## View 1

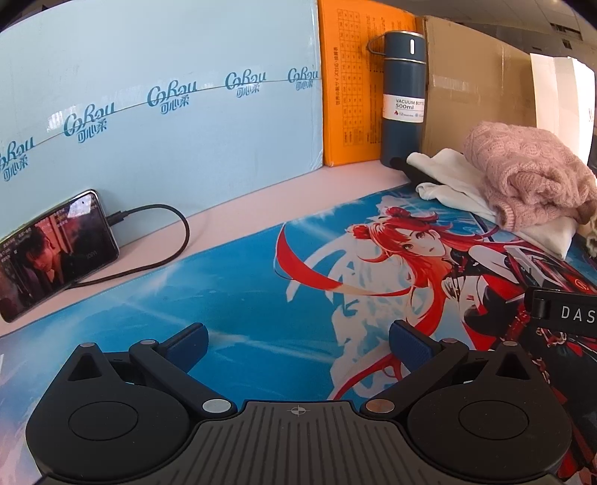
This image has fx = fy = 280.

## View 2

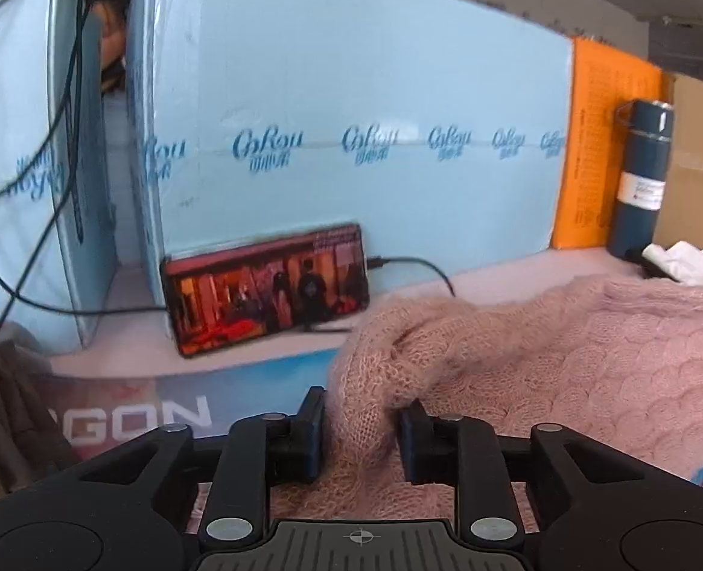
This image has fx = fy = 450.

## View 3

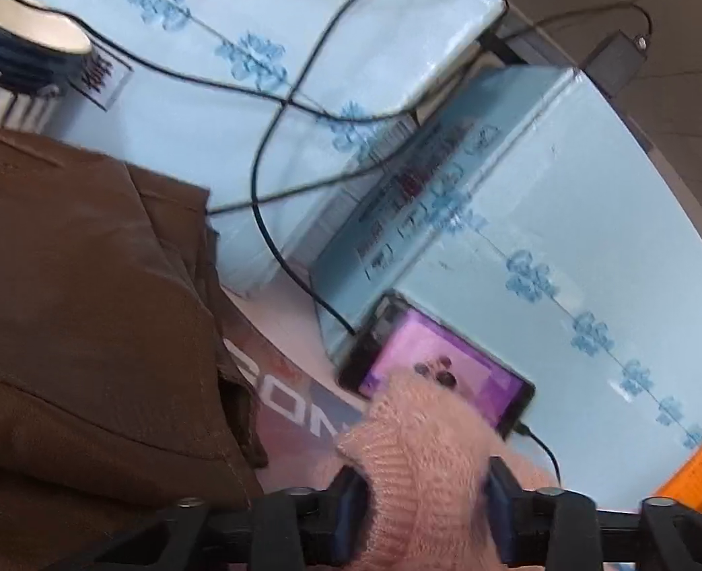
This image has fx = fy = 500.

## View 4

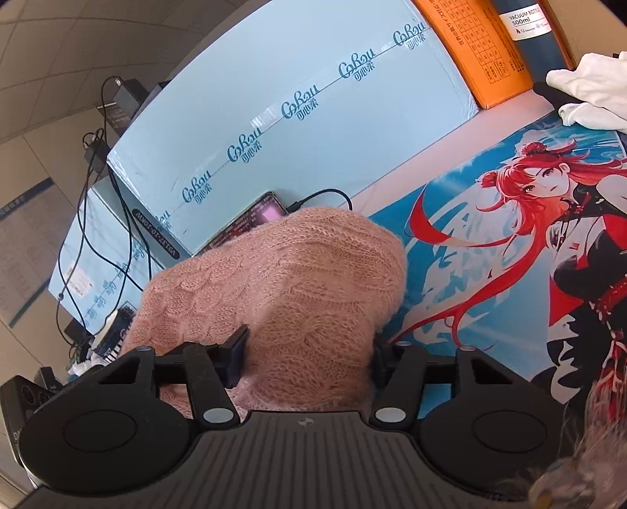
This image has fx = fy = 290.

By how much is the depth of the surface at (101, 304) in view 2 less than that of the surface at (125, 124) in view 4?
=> 255.8 cm
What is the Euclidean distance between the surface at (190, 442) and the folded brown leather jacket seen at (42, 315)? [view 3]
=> 5.9 cm
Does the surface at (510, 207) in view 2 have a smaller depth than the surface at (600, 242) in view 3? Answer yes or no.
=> no
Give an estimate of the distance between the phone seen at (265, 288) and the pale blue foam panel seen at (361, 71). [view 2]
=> 18.0 cm
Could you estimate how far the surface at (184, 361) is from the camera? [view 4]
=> 8.2 cm
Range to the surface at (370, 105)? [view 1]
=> 38.2 cm
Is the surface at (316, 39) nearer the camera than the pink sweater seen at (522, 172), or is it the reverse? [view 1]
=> the pink sweater seen at (522, 172)
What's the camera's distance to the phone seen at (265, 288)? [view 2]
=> 32.3 cm
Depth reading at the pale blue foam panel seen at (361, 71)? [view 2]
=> 31.7 cm
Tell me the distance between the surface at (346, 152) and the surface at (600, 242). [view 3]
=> 20.1 cm
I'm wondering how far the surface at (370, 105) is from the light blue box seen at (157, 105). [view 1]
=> 31.4 cm
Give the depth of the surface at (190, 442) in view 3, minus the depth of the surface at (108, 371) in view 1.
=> 6.0 cm
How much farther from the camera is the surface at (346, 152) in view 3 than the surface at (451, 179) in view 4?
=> 7.4 cm
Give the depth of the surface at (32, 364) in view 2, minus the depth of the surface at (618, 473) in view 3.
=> -22.3 cm
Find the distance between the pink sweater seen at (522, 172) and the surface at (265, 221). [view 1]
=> 26.7 cm
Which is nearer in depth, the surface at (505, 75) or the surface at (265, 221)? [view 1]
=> the surface at (265, 221)
